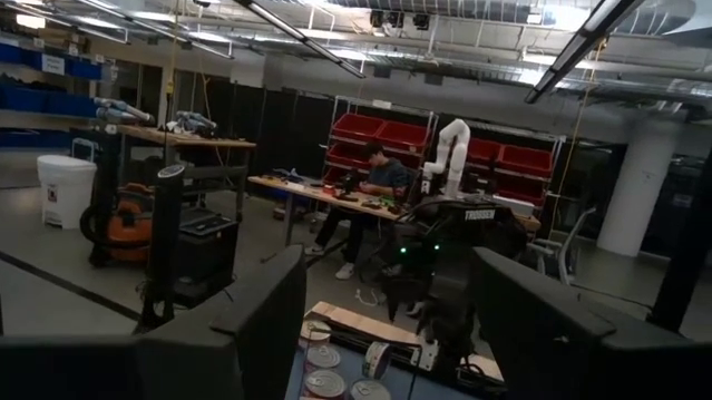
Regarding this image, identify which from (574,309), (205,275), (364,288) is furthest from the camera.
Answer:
(364,288)

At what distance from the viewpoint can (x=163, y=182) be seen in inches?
73.93

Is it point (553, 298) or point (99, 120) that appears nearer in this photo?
point (553, 298)

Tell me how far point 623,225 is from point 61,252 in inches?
251.20

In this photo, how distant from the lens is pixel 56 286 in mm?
2362

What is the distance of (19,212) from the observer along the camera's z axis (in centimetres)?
339.1

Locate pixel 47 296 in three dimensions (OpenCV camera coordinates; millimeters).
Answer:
(-1929, 606, 2239)

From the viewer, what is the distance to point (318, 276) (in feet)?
10.643

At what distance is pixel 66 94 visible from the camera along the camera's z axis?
4.466m

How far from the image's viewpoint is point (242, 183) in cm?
429.1

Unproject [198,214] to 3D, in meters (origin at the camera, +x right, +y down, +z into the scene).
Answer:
(-1.219, 0.113, 2.799)

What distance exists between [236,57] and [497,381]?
5435mm

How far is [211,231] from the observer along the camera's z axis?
249.4 cm

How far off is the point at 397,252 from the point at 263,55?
521.5 cm

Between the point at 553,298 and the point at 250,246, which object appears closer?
the point at 553,298

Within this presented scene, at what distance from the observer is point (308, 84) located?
17.013ft

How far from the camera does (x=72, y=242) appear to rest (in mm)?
3024

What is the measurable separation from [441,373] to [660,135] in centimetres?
564.9

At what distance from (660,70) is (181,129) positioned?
4941 mm

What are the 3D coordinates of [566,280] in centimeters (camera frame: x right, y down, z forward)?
(175.5, 66.9, 296.7)

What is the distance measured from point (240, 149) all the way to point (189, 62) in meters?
1.970

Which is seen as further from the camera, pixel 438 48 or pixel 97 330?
pixel 438 48

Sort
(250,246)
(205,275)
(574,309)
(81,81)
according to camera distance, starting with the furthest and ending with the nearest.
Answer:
(81,81)
(250,246)
(205,275)
(574,309)
